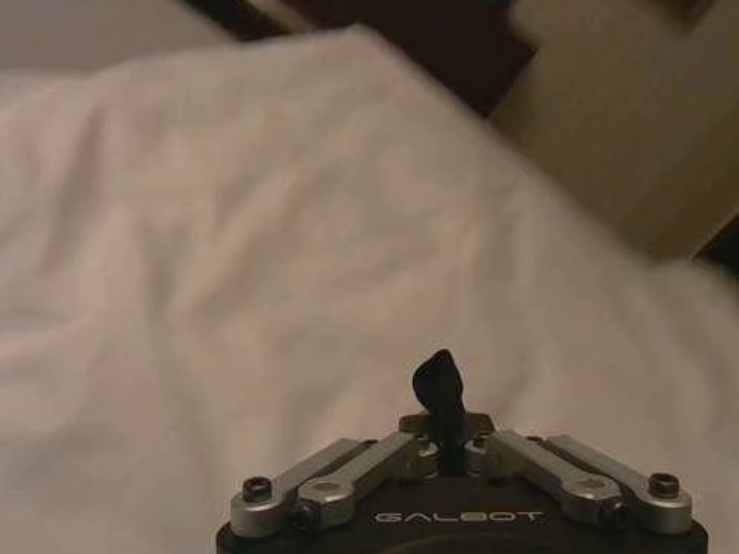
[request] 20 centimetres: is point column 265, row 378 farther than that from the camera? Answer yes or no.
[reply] Yes.
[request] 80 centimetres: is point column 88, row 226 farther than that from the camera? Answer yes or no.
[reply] No.
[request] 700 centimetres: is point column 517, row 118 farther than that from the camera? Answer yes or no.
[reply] No.
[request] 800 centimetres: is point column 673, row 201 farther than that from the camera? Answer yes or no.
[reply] No.
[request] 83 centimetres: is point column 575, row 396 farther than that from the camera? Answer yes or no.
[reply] No.
